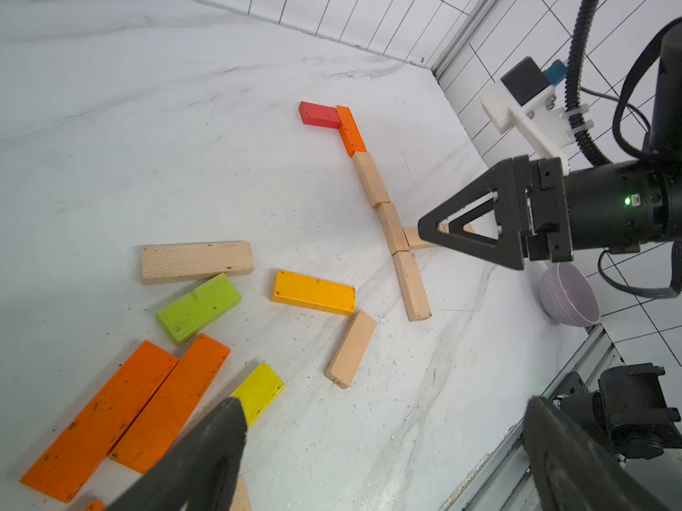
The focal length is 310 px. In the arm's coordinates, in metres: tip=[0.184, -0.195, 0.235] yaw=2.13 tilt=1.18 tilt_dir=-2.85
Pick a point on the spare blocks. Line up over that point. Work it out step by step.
Spare blocks: at (313, 292)
Where the gripper would land: (223, 453)
Offset right in the picture ≈ 0.051 m
Offset up in the picture ≈ 0.134 m
Picture right, in the arm's axes = (cos(yaw), sin(yaw)) = (cos(2.13), sin(2.13)) = (-0.531, 0.848)
Picture up, in the arm's axes = (-sin(yaw), cos(yaw)) = (-0.848, -0.531)
Move = offset right × picture right + offset up × picture up = 0.051 × (-0.531, 0.848) + 0.134 × (-0.848, -0.531) = (-0.141, -0.028) m
New position = tip + move = (0.184, -0.195) + (-0.141, -0.028) = (0.043, -0.223) m
Length of the move = √((-0.141)² + (-0.028)²) = 0.144 m
Lined up before moving (within 0.02 m)? 0.144 ≥ 0.02, so no
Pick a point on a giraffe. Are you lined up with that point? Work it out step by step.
Giraffe: at (371, 178)
Where the gripper would land: (223, 453)
Offset right in the picture ≈ 0.117 m
Offset up in the picture ≈ 0.325 m
Picture right, in the arm's axes = (cos(yaw), sin(yaw)) = (cos(2.13), sin(2.13)) = (-0.531, 0.848)
Picture up, in the arm's axes = (-sin(yaw), cos(yaw)) = (-0.848, -0.531)
Move = offset right × picture right + offset up × picture up = 0.117 × (-0.531, 0.848) + 0.325 × (-0.848, -0.531) = (-0.338, -0.073) m
New position = tip + move = (0.184, -0.195) + (-0.338, -0.073) = (-0.154, -0.268) m
Length of the move = √((-0.338)² + (-0.073)²) = 0.346 m
Lined up (within 0.02 m)? 0.346 ≥ 0.02, so no
